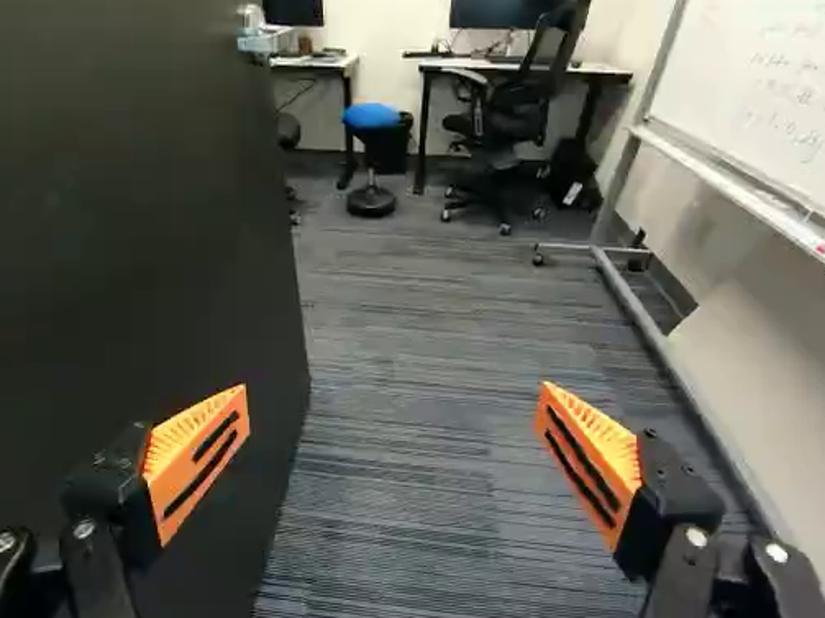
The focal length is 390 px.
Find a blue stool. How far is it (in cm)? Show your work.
Location: (376, 125)
Endpoints: (376, 104), (376, 217)
Size in pixels = 217 - 104 = 113 px
True size ≈ 61.6 cm
Distance from the camera = focal length · true size / size in pixels = 390 · 61.6 / 113 = 212.6 cm
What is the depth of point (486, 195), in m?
2.610
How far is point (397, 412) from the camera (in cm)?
126.8
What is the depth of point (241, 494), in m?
0.731
